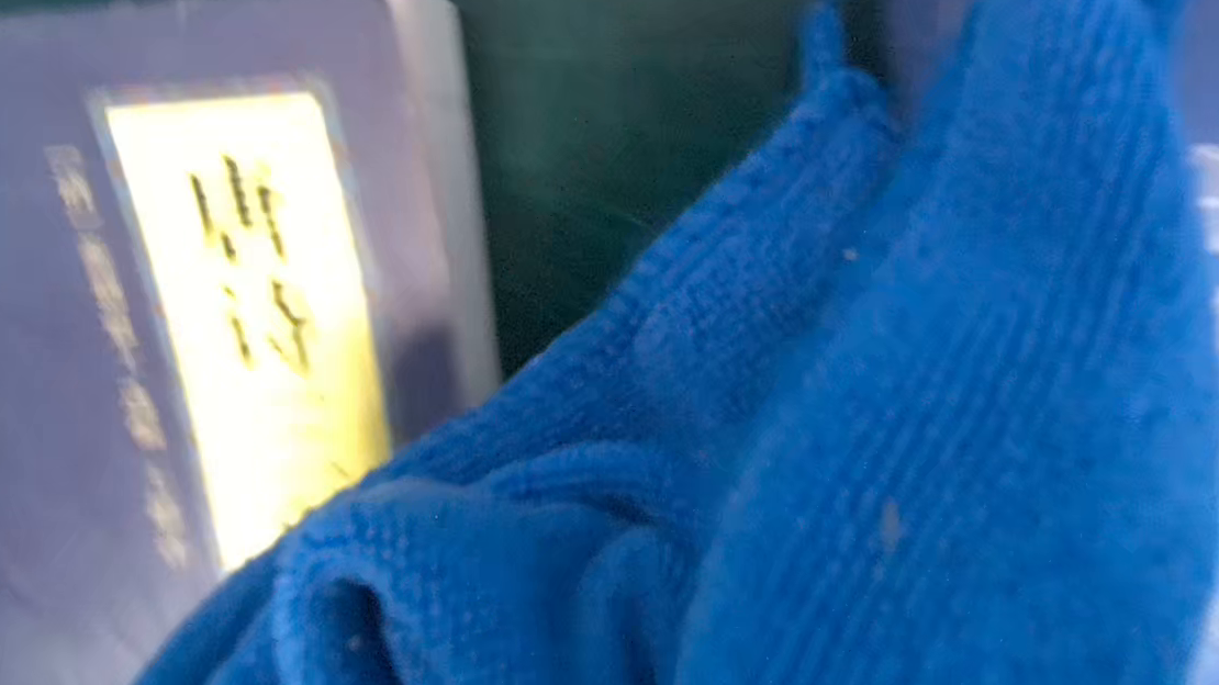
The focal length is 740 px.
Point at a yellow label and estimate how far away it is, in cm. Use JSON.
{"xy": [232, 175], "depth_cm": 10.0}
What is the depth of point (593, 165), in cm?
11.3
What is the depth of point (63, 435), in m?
0.109
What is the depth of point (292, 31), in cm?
9.7
